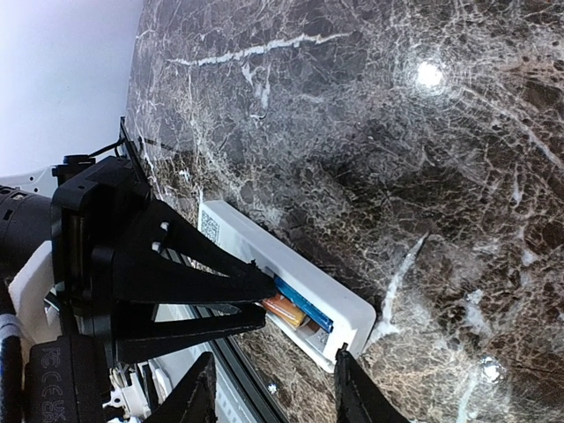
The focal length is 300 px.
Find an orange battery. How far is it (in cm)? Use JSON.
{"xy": [278, 304], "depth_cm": 14.9}
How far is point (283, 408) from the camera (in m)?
0.200
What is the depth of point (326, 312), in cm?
12.5
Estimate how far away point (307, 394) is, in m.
0.175
